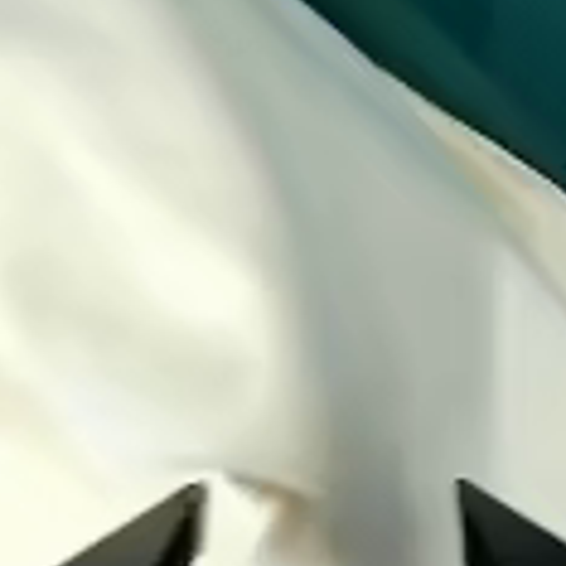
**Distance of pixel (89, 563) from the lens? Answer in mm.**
approximately 133 mm

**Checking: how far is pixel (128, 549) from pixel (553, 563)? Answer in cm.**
approximately 5.3 cm

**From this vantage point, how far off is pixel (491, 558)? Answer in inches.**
approximately 5.6 in

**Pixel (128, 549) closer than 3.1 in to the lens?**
nope

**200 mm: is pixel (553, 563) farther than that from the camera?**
nope

